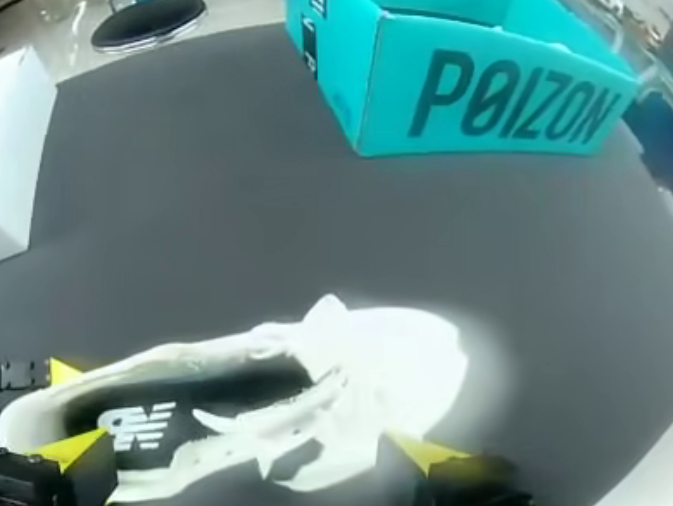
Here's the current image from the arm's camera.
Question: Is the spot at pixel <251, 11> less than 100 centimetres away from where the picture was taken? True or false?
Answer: False

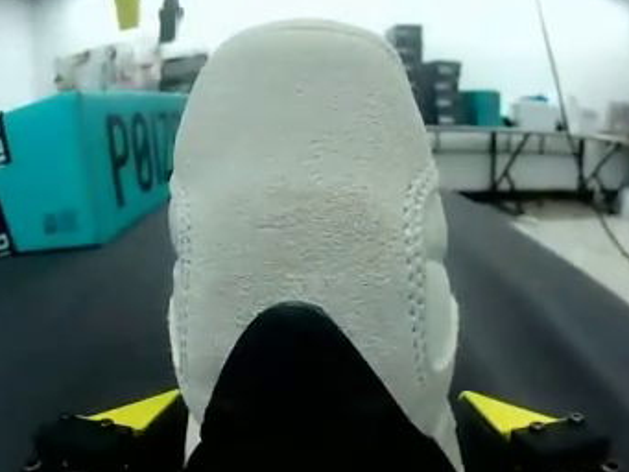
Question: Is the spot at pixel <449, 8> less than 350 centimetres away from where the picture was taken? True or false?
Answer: True

